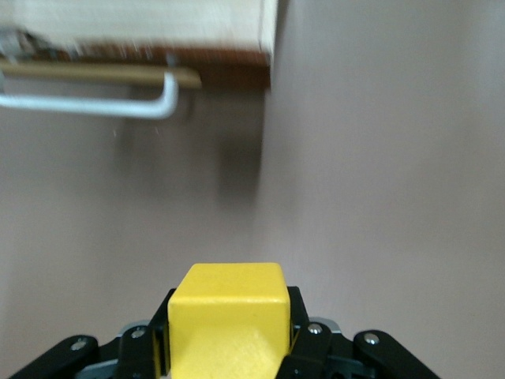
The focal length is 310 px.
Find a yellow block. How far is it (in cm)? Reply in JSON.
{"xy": [229, 308], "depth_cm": 12.6}
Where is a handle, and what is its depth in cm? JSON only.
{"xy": [160, 108], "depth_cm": 26.6}
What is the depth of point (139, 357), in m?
0.096
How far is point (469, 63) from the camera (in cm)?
36.2
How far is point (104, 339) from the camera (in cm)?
36.4
